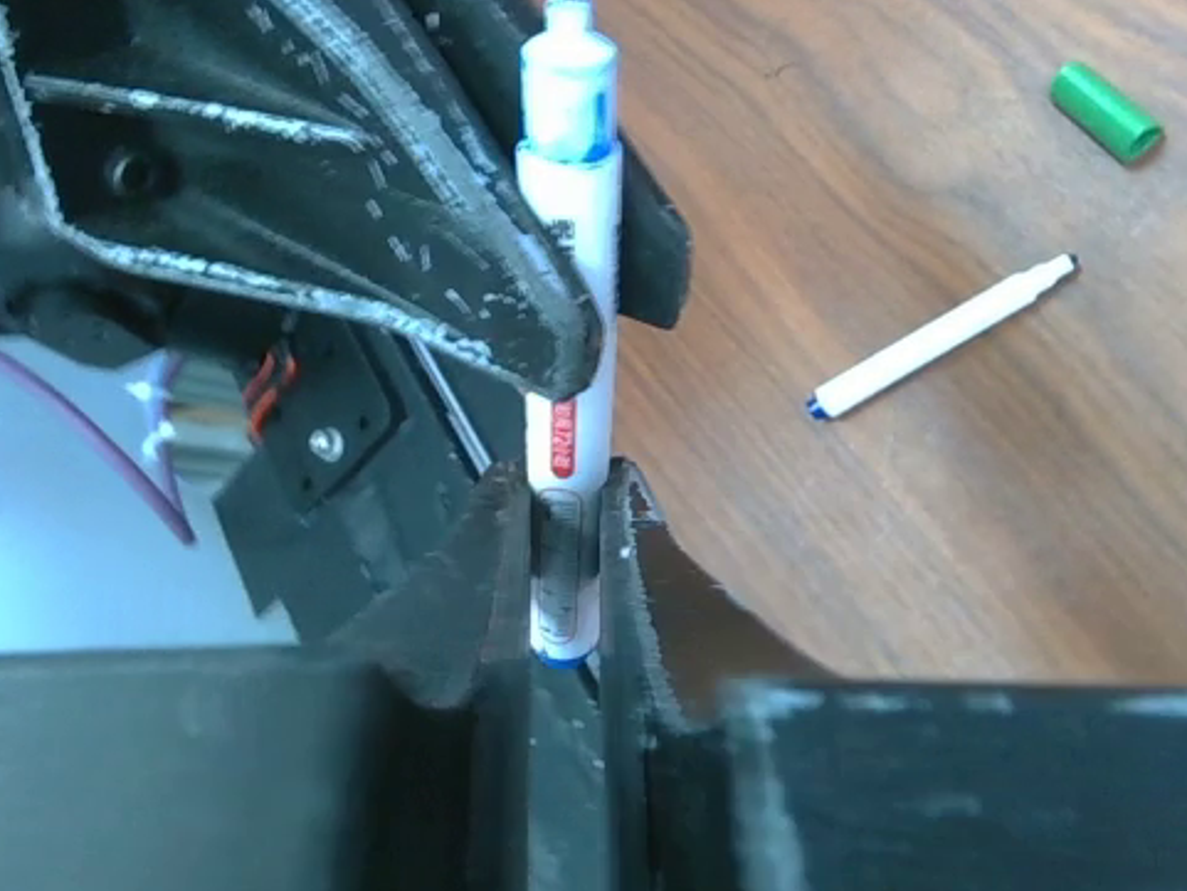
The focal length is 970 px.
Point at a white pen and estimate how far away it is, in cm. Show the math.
Position in the image: (1020, 290)
Edge pixels: (810, 412), (1074, 258)
Size in pixels = √((1074 - 810)² + (412 - 258)²) = 306 px
Real size ≈ 8.5 cm
Distance from the camera = focal length · real size / size in pixels = 970 · 8.5 / 306 = 26.9 cm
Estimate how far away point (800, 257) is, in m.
0.314
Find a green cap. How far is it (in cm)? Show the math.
Position in the image: (1114, 119)
Edge pixels: (1059, 72), (1148, 150)
Size in pixels = √((1148 - 1059)² + (150 - 72)²) = 118 px
Real size ≈ 3.2 cm
Distance from the camera = focal length · real size / size in pixels = 970 · 3.2 / 118 = 26.3 cm
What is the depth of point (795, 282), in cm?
31.4
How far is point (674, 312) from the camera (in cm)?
11.9
